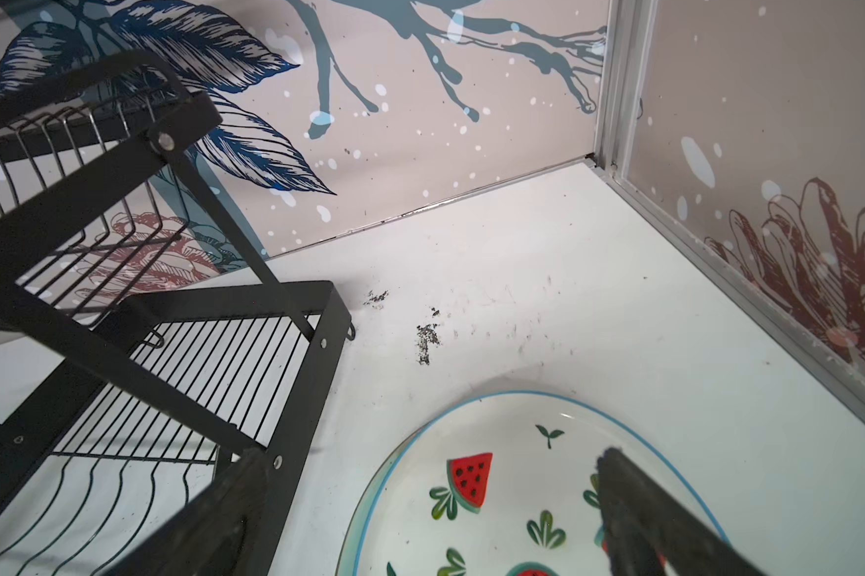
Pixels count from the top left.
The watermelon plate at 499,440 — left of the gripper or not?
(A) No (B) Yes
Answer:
A
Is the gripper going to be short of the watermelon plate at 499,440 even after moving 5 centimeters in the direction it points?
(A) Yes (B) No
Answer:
A
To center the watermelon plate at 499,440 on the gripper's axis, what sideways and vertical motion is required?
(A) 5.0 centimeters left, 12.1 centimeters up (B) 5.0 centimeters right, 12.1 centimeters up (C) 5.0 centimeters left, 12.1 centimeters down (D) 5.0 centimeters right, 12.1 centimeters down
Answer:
D
